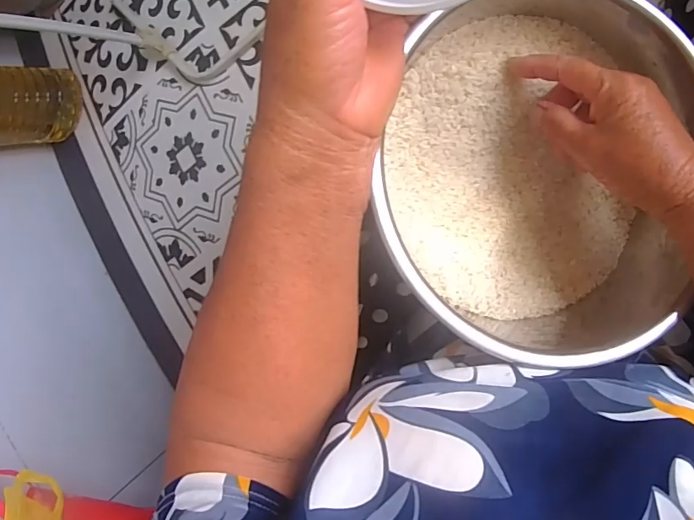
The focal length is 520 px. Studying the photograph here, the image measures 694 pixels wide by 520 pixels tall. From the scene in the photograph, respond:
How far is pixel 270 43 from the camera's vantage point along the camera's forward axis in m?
0.21

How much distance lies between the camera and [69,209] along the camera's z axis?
1003 millimetres

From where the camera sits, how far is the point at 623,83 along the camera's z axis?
25.0 centimetres

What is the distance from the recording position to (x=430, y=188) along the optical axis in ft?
1.13

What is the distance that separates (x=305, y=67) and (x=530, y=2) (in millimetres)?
195

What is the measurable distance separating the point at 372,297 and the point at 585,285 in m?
0.17

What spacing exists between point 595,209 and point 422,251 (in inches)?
5.90

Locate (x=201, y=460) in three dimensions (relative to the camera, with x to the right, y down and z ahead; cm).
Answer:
(-8.0, 10.3, 25.4)

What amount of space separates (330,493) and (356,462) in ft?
0.07

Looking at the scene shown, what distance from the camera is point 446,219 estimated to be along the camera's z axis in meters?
0.35

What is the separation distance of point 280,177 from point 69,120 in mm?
969

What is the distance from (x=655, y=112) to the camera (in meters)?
0.24

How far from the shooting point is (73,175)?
3.271 feet

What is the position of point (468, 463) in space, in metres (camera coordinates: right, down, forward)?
(0.052, 0.091, 0.215)

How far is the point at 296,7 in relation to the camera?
0.20 meters

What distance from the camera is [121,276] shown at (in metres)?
1.00

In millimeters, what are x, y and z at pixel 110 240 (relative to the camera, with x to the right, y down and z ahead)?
(-491, -44, 997)
